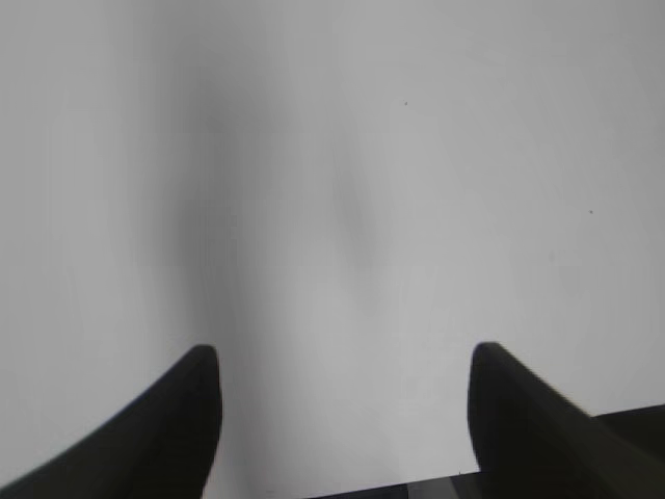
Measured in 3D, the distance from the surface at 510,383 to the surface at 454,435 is 27.4 cm.
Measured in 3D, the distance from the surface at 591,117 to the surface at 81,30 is 35.4 cm.
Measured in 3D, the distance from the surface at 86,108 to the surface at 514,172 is 30.0 cm.
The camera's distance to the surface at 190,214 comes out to 36.0 cm.
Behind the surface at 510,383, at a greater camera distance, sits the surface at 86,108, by 27.0 cm.
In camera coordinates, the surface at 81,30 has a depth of 36.6 cm.
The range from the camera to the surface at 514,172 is 34.0 cm.
